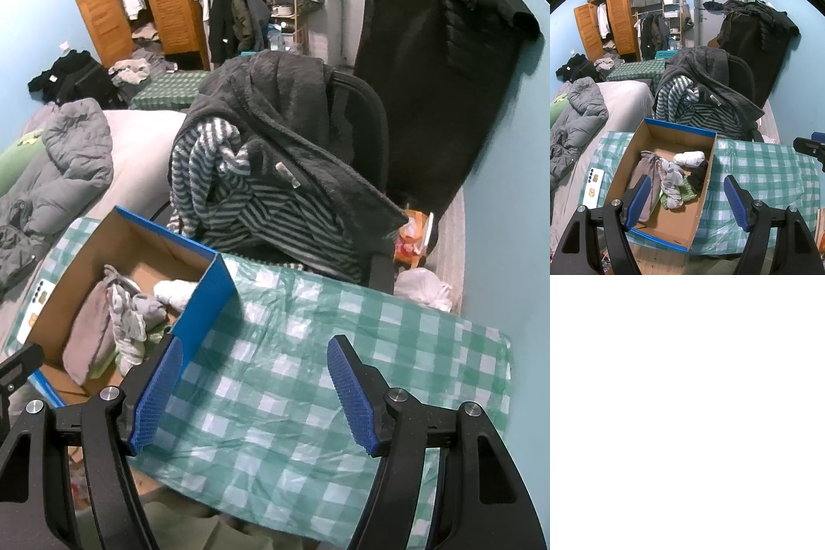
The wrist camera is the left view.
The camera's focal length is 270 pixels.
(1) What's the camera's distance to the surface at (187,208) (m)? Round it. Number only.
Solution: 0.60
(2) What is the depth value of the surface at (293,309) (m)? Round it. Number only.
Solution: 0.42
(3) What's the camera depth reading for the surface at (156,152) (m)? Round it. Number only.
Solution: 1.00
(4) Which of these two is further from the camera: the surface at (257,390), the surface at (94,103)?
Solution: surface at (94,103)
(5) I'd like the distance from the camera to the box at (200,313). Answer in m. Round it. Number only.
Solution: 0.35
